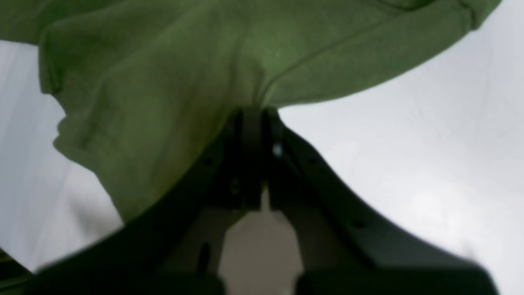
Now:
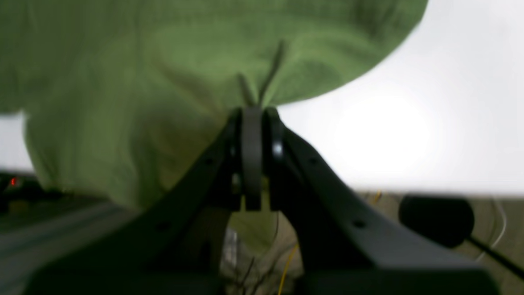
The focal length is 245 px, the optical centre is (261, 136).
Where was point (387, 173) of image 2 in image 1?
out of view
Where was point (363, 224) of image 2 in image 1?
on the gripper
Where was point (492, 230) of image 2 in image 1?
out of view
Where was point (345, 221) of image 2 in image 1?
on the gripper
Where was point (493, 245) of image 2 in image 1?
out of view
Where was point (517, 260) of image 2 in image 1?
out of view
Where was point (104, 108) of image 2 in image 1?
hidden
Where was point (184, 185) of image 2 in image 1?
on the gripper
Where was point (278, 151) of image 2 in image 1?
on the gripper
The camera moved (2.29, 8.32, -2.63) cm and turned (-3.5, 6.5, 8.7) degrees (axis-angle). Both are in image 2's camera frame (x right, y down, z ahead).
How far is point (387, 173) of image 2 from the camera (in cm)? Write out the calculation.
Same point in image 1: out of view, so can't triangulate
Estimated depth ≈ 16.8 cm
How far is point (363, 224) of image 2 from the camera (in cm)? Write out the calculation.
Same point in image 1: it moves with the camera, so can't triangulate
Estimated depth ≈ 5.7 cm
